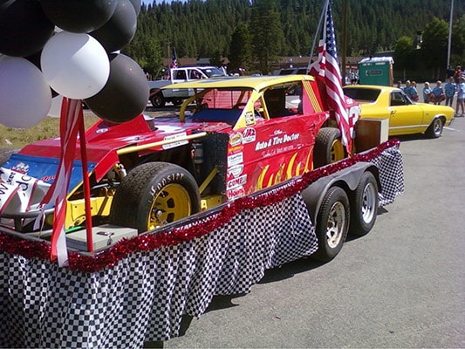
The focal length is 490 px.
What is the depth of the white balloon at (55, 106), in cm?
324.8
